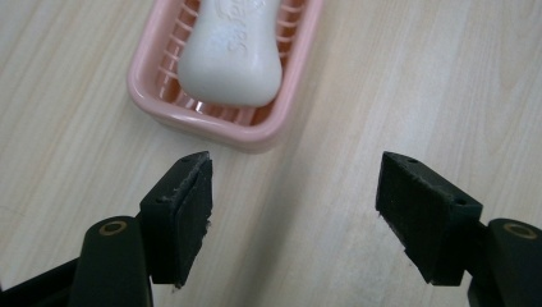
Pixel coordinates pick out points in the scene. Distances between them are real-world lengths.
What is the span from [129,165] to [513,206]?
23.4cm

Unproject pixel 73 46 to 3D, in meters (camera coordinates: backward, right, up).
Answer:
(-0.175, -0.125, 0.068)

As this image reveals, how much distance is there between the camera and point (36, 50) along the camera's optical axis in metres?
0.174

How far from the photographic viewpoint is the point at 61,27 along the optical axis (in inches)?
6.93

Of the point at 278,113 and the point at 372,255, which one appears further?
the point at 372,255

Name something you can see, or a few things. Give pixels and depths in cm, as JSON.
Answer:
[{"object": "pink soap dish", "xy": [211, 120], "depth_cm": 13.7}, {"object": "white soap bar", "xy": [233, 54], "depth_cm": 12.6}]

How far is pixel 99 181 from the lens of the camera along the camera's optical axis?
16.5cm

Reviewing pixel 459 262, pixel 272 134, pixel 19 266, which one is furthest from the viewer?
pixel 19 266

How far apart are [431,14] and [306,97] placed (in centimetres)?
10.1

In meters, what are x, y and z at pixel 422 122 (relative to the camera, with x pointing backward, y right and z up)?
(-0.172, 0.096, 0.019)

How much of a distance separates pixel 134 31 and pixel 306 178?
0.143m

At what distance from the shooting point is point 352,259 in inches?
6.38

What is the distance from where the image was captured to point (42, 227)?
6.36 inches

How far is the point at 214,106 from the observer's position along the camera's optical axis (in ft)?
0.477

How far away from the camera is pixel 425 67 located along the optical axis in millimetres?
176

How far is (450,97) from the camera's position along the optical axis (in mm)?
174

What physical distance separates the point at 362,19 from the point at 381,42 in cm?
2.0

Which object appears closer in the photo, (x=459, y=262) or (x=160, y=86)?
(x=459, y=262)
